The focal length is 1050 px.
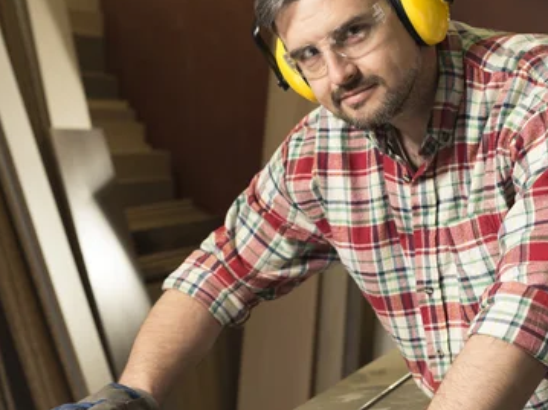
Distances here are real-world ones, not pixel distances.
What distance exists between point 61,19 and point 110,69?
145 cm

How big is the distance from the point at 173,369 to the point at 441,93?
72 centimetres

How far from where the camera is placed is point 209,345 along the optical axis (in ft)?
6.84

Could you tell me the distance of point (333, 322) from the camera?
382cm

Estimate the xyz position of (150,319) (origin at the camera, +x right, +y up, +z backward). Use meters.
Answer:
(-0.24, -0.23, -2.06)

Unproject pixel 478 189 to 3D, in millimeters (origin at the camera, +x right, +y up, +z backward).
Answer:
(348, 26, -1769)

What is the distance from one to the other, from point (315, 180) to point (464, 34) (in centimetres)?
39

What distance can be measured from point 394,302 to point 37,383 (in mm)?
1489

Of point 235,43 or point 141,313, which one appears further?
point 235,43

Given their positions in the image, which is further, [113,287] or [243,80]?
[243,80]

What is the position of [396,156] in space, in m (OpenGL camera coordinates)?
(0.22, 0.09, -1.86)

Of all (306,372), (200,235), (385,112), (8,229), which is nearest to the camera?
(385,112)

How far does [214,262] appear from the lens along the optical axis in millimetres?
2084

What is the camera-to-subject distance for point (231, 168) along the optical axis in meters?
4.65

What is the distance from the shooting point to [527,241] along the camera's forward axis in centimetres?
144

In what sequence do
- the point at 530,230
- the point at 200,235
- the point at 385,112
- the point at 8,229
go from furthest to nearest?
1. the point at 200,235
2. the point at 8,229
3. the point at 385,112
4. the point at 530,230

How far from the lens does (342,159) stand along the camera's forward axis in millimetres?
1964

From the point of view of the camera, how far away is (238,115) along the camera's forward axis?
15.1ft

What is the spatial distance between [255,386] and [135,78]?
1.61 meters

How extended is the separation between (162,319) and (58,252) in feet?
3.58

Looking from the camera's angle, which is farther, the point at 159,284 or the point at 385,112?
the point at 159,284

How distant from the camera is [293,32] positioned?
176 centimetres

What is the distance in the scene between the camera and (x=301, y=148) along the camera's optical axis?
203cm
